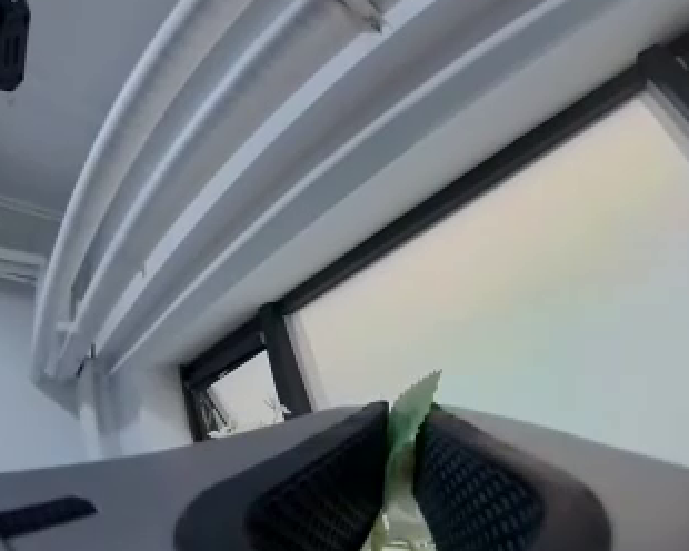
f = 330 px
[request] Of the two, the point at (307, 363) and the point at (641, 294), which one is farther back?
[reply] The point at (307, 363)
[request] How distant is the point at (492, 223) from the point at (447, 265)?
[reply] 7.5 inches
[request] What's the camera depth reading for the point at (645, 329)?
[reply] 24.8 inches
